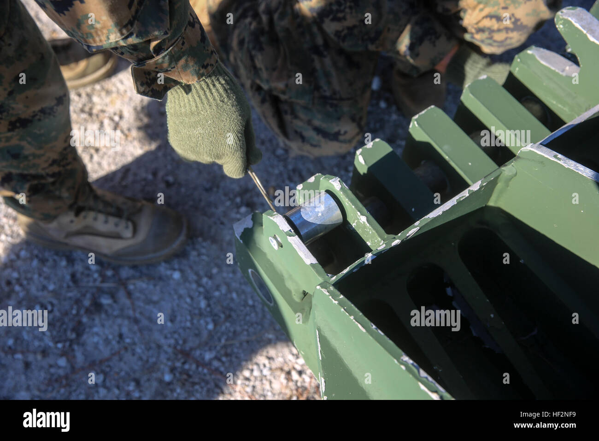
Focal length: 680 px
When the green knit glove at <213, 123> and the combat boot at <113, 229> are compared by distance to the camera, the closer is the green knit glove.
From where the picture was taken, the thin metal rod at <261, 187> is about 0.86 m away.
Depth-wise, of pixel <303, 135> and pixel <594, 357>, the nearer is pixel <594, 357>.
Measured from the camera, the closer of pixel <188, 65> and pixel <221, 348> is pixel <188, 65>.
